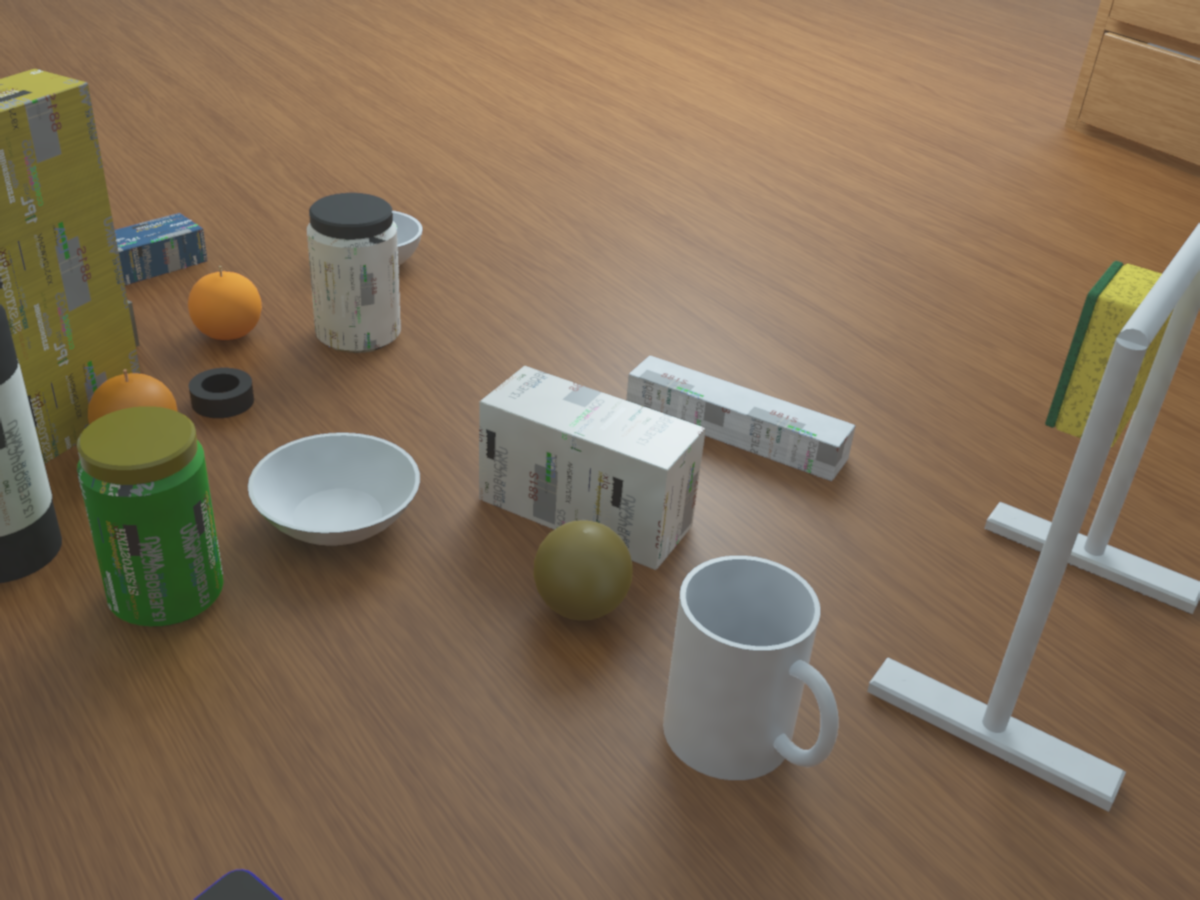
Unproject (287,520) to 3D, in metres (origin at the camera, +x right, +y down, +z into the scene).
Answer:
(-0.235, 0.053, 0.899)

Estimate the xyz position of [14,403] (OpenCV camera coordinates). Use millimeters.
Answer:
(-384, -30, 784)

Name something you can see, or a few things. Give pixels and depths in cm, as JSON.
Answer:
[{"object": "mug", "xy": [739, 684], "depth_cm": 68.5}]

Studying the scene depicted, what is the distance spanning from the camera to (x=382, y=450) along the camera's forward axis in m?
0.940

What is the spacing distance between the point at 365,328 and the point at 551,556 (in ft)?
1.290

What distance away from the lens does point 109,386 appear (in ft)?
3.077

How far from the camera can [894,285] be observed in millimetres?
1310

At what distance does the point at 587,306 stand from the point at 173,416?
1.753 ft

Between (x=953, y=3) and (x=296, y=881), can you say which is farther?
(x=953, y=3)

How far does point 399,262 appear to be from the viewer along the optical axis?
1247 millimetres

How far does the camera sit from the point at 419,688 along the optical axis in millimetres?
777

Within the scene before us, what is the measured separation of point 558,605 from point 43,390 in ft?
1.458

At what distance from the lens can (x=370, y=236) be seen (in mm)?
1058

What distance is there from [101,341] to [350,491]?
0.785 ft

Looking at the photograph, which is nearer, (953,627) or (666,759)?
(666,759)

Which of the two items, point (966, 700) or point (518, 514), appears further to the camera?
point (518, 514)

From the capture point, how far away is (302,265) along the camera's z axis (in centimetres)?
126.1

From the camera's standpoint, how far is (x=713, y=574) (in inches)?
28.95
